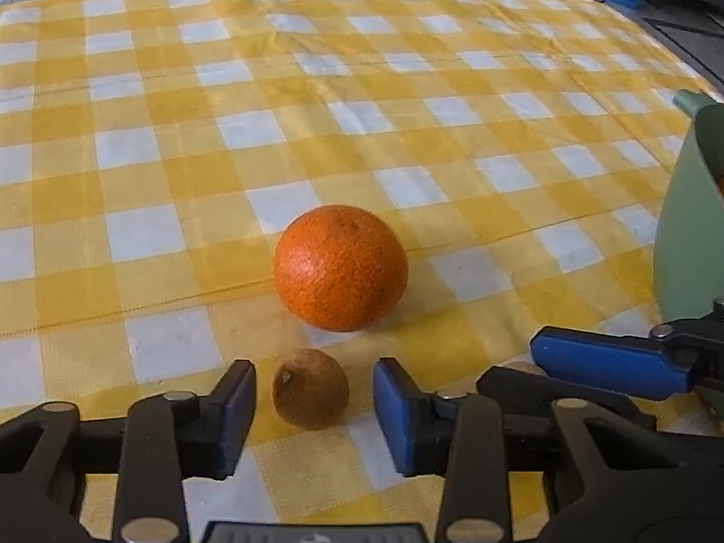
From the image, the width of the small brown fruit at (310, 387) is estimated at 2.4 cm.
In camera coordinates, the small brown fruit at (310, 387) has a depth of 16.7 cm.
Along the camera's viewing axis, the orange at (340, 266) is 18.0 cm out.
The small brown fruit at (310, 387) and the orange at (340, 266) are 4.0 cm apart.
